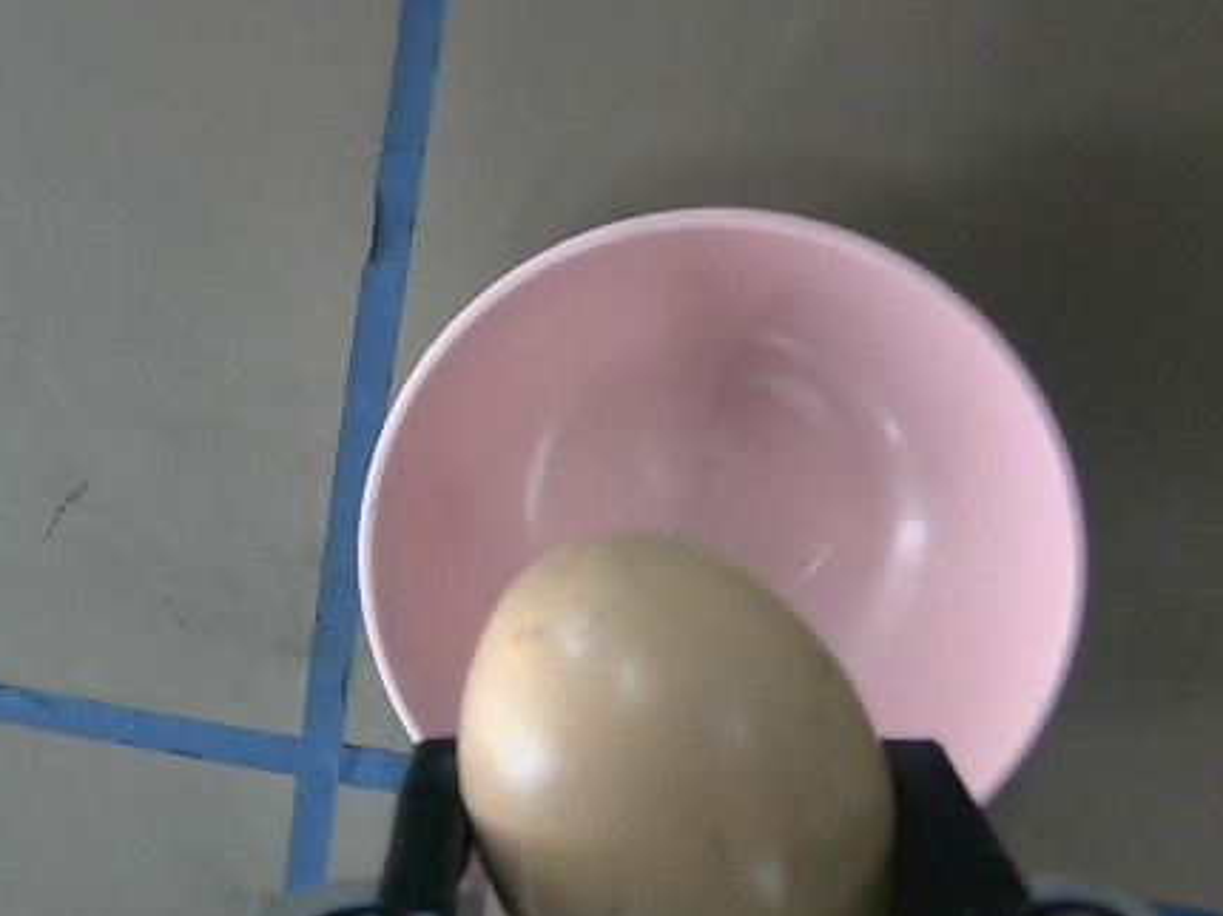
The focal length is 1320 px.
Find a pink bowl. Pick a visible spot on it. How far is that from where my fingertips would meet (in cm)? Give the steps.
Where the fingertips would meet: at (675, 815), depth ≈ 16.0 cm
Pink bowl: at (752, 382), depth ≈ 28.5 cm
Ahead = object depth - fingertip depth = 28.5 - 16.0 = 12.5 cm
Right of the fingertips ≈ 2.6 cm
Down from the fingertips ≈ -4.8 cm
Straight-line distance = sqrt(ahead^2 + right^2 + down^2) = sqrt(12.5^2 + 2.6^2 + (-4.8)^2) = 13.6 cm
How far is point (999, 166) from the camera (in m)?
0.282
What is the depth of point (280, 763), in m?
0.318
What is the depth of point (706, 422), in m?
0.289
